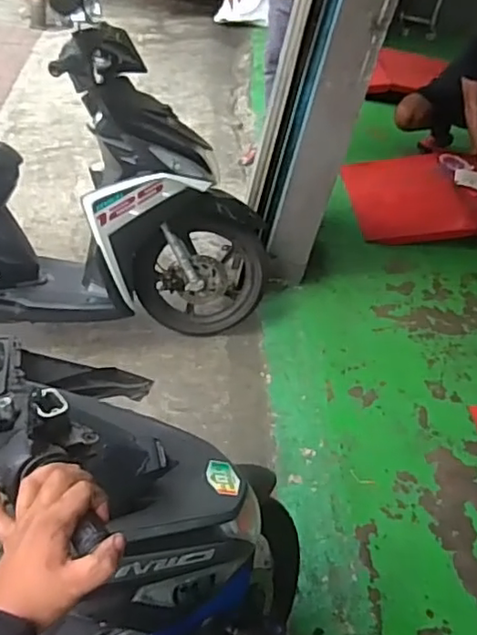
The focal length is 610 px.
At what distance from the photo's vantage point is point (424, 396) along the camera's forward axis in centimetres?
215.2

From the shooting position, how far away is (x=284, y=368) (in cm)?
214.8

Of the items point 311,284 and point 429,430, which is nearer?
point 429,430

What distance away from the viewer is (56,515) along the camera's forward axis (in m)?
0.499

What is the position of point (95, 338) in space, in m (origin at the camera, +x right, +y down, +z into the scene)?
(-0.533, 0.083, 2.243)

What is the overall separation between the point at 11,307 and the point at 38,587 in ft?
5.196

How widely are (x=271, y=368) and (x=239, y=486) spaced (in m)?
1.211

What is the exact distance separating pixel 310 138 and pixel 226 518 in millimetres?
1528

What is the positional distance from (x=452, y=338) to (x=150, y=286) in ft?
3.967

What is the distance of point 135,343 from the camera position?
2.246 metres

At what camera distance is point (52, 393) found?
66.6 cm

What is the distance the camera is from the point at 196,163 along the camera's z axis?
189.4 cm

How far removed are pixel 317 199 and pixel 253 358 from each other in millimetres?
615

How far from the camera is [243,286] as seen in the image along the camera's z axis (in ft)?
7.215

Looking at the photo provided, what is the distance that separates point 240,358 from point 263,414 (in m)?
0.266

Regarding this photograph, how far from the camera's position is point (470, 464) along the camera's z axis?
1962 mm

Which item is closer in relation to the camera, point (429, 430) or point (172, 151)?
point (172, 151)

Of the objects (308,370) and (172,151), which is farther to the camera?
(308,370)

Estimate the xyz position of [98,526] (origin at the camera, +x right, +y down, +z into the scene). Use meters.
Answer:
(-0.125, 0.188, 0.528)

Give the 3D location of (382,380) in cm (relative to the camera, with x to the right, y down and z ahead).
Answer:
(51.0, 23.0, 216.6)

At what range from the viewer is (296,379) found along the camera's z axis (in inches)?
83.11

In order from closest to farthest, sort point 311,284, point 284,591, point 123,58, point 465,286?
point 284,591
point 123,58
point 311,284
point 465,286

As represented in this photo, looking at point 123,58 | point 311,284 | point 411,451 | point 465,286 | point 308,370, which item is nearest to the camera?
point 123,58
